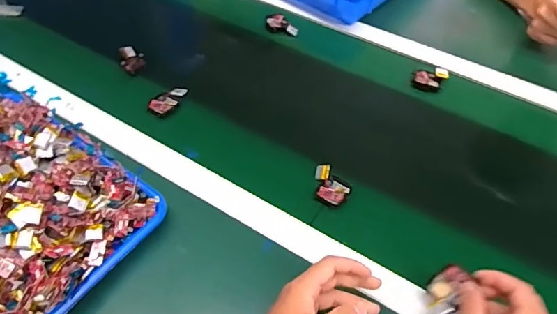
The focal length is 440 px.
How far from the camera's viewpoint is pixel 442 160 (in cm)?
120.1

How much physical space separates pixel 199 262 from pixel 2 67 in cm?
46.5

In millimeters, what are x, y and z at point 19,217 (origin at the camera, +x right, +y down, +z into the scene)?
(-261, 61, 426)

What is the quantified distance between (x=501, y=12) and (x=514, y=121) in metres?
0.303

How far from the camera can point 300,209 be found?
0.559m

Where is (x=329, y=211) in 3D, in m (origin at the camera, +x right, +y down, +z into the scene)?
(0.061, 0.068, 0.550)

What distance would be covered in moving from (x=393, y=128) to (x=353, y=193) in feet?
2.523

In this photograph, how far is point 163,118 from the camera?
0.635 metres

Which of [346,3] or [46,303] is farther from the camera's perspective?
[346,3]

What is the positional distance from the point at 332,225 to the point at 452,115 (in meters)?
0.774

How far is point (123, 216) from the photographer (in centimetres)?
48.3

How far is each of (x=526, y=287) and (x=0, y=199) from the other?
516 millimetres

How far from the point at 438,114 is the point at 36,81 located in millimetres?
963

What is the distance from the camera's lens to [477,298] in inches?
16.67

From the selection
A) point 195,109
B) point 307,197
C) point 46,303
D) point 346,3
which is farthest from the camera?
point 346,3

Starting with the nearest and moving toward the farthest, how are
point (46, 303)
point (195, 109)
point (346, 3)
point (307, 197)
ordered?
1. point (46, 303)
2. point (307, 197)
3. point (195, 109)
4. point (346, 3)

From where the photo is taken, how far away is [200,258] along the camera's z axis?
492mm

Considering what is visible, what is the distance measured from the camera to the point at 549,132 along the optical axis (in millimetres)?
1050

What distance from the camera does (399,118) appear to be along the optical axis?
1.268 meters

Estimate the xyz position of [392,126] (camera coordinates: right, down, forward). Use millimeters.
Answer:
(322, -86, 1280)

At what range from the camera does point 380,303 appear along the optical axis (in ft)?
1.552

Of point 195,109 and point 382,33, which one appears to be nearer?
point 195,109
